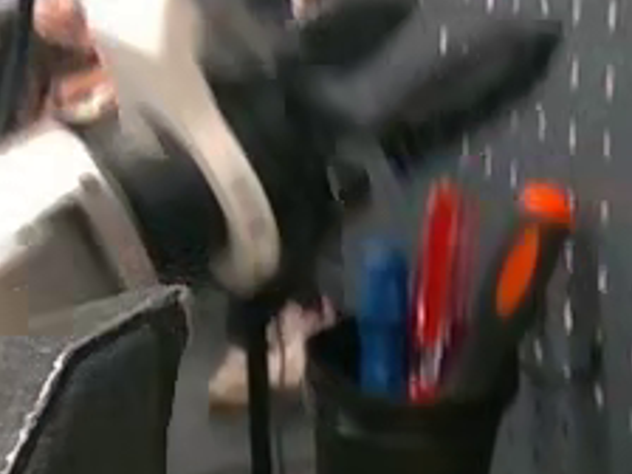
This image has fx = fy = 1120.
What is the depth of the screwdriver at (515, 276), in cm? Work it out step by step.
Physical size ≈ 8.9 cm
Endpoints: (466, 394), (554, 186)
Size in the image = √((554 - 466)² + (394 - 186)²) = 226 px
Distance from the camera = focal length · physical size / size in the image = 1120 · 8.9 / 226 = 44.1 cm
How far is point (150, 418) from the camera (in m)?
0.09
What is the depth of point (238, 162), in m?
0.31
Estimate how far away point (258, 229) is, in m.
0.31
